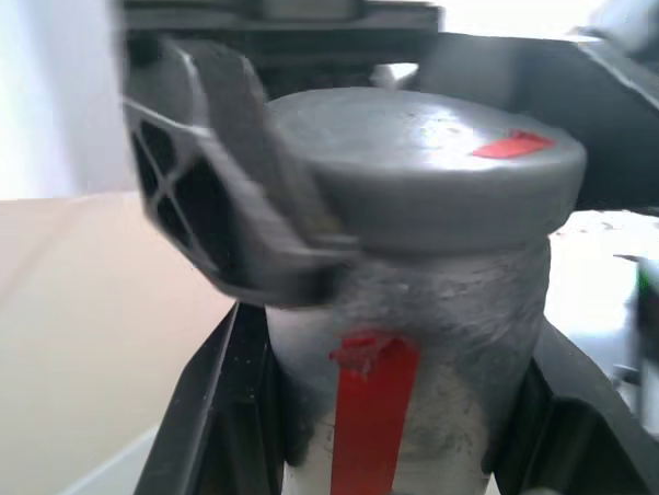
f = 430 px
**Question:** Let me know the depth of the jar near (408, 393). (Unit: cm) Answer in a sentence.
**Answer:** Its depth is about 5.7 cm.

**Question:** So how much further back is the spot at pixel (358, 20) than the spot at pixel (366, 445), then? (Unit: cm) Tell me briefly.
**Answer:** 3.7 cm more distance.

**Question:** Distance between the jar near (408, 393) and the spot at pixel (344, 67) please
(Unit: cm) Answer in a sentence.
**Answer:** That's roughly 7.9 cm.

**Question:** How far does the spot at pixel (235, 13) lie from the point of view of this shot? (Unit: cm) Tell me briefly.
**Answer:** Depth: 9.1 cm.

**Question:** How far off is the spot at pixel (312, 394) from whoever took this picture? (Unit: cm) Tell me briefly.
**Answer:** Maybe 6.1 cm.

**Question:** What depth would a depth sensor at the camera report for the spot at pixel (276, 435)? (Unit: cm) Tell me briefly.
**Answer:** Somewhere near 6.5 cm.

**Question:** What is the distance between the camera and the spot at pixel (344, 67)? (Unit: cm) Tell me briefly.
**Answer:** Roughly 10.4 cm.

